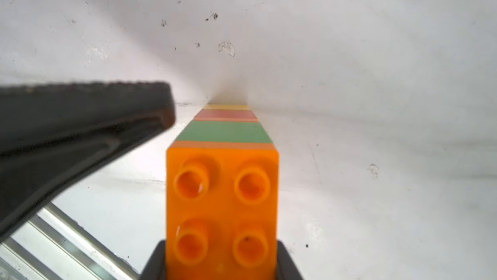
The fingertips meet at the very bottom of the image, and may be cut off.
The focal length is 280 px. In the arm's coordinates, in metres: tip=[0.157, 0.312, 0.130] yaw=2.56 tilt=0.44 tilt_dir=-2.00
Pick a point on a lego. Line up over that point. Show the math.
Lego: pixel (221, 194)
Where the gripper would land: (221, 262)
Error right in the image ~ 0.001 m
Error up in the image ~ 0.027 m
Image right, in the arm's axes = (cos(yaw), sin(yaw)) = (cos(2.56), sin(2.56)) = (-0.836, 0.549)
Image up, in the arm's axes = (-sin(yaw), cos(yaw)) = (-0.549, -0.836)
Move = error right * image right + error up * image up = 0.001 * (-0.836, 0.549) + 0.027 * (-0.549, -0.836) = (-0.016, -0.022) m
Target = tip + move = (0.157, 0.312) + (-0.016, -0.022) = (0.141, 0.290) m
Length of the move = sqrt((-0.016)**2 + (-0.022)**2) = 0.027 m
Already lined up (within 0.02 m)? 0.027 >= 0.02, so no
